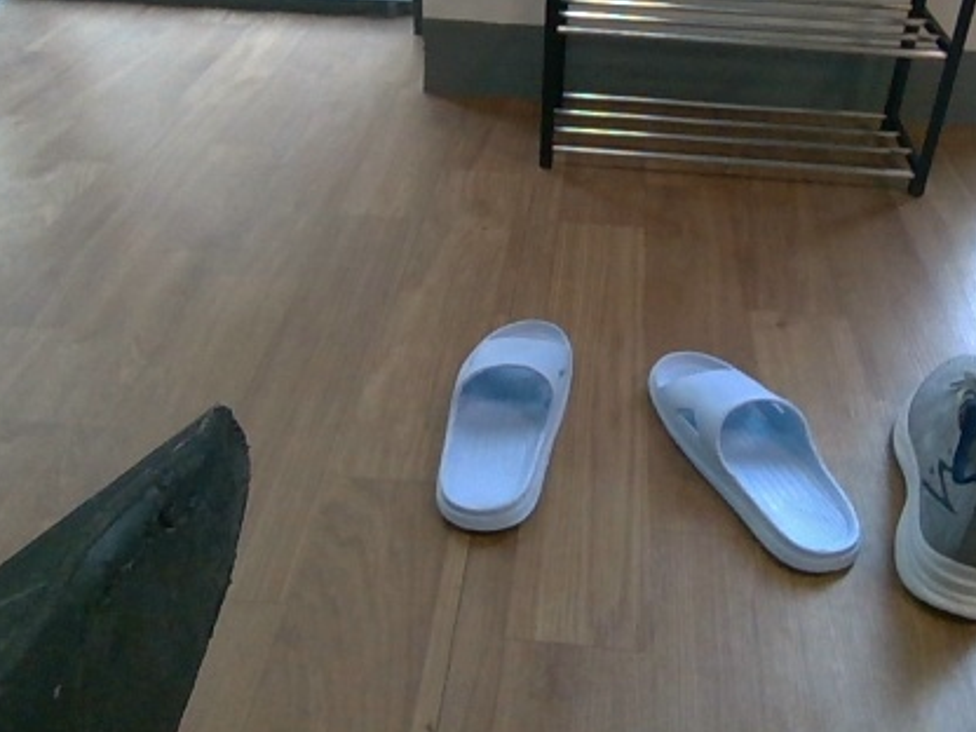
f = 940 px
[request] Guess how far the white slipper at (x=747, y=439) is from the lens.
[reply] 0.773 m
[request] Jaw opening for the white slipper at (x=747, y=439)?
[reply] 0.091 m
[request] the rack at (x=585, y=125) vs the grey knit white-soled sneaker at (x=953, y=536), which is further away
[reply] The rack
